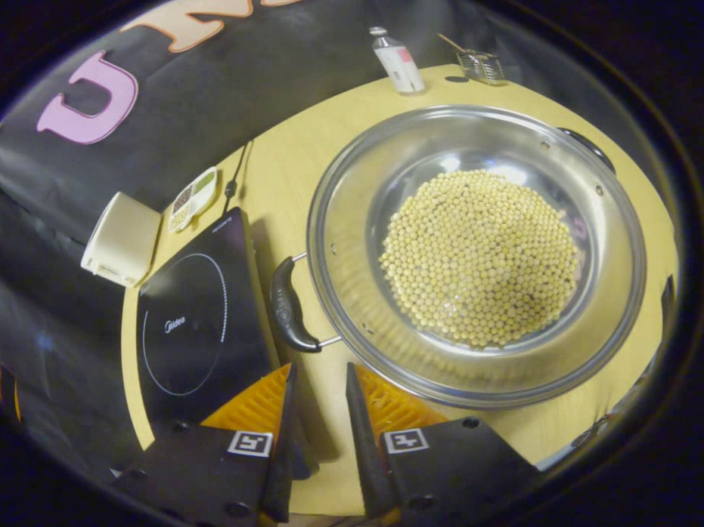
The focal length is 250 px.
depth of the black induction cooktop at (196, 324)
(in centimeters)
21.7

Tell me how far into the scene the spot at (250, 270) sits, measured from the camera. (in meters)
0.227

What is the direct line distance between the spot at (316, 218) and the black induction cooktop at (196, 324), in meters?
0.183

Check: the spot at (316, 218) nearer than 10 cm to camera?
No.

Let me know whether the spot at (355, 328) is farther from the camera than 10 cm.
Yes.

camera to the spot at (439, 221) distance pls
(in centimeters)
22.2

